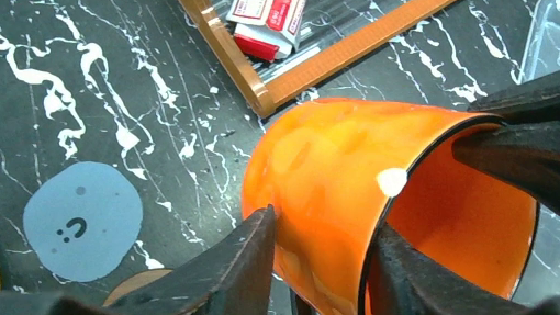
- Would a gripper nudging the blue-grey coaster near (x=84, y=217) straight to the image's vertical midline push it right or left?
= right
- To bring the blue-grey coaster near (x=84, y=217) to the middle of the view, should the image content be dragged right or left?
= right
